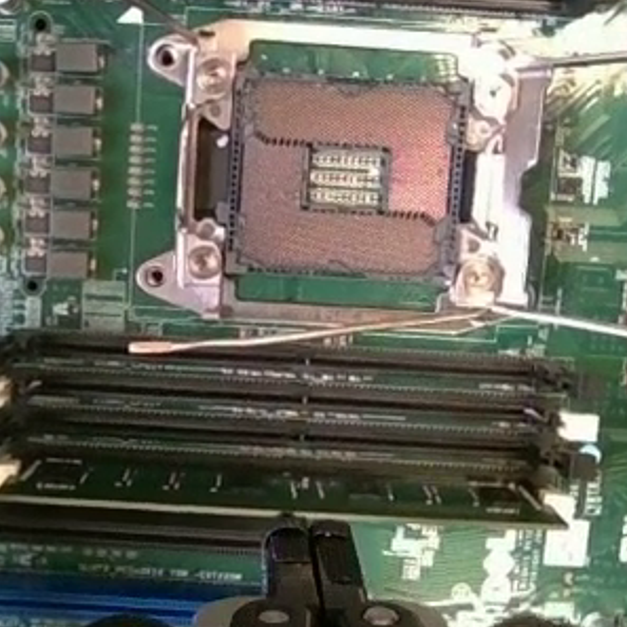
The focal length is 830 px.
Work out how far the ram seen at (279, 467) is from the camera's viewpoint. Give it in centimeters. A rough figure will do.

22 centimeters

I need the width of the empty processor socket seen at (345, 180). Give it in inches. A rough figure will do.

2 inches

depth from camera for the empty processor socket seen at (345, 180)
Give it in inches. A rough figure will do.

8 inches

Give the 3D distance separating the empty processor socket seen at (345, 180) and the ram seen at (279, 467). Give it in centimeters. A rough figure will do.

8 centimeters

